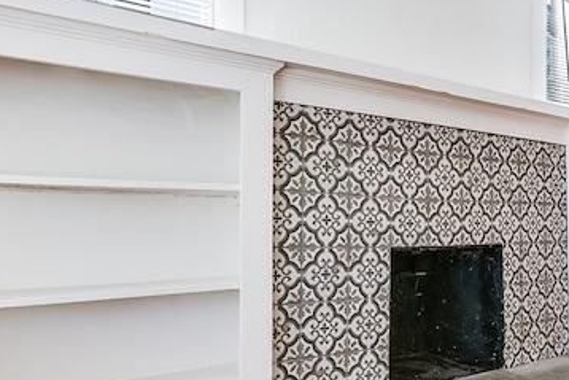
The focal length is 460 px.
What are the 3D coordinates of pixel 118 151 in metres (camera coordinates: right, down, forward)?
(-0.69, -0.15, 2.02)

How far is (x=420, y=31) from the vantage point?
9.17 ft

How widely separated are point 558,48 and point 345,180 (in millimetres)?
2393

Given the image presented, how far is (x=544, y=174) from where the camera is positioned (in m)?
2.88

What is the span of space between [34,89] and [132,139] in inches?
15.2

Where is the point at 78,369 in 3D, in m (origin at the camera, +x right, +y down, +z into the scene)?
(-0.83, 0.74, 1.90)

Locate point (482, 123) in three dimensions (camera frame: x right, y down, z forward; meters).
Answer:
(1.17, -0.39, 2.64)

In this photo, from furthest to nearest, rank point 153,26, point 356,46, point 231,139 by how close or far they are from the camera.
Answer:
1. point 356,46
2. point 231,139
3. point 153,26

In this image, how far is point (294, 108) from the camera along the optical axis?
2.11 metres

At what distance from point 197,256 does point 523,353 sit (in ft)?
6.84

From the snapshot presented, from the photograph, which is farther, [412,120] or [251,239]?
[412,120]

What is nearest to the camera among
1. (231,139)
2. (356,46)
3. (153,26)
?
(153,26)

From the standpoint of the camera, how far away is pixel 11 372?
1.82 metres

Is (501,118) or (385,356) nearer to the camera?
(385,356)

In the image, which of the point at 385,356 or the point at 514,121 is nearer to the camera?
the point at 385,356

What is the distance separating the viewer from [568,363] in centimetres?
265

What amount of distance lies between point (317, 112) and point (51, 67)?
1087mm

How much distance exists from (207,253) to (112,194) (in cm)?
47

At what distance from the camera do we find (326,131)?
7.12 feet

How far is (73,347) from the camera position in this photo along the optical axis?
1907 mm

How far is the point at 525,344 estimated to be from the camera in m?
2.68

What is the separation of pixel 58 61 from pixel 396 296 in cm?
197

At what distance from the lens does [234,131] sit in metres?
2.20
